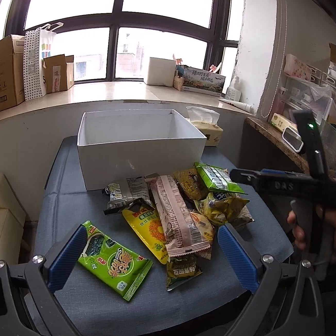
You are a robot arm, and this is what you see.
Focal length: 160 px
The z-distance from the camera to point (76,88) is sixty-eight centimetres.
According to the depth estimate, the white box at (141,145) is thirty-one centimetres from the camera.
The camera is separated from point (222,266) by twenty-four centimetres.
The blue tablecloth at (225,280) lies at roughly twenty-two centimetres from the camera.
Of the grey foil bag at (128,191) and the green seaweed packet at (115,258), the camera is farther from the grey foil bag.
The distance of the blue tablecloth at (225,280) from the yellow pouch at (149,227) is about eighteen centimetres.
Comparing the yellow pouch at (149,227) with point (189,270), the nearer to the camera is point (189,270).
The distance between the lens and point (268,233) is thirty-two centimetres.
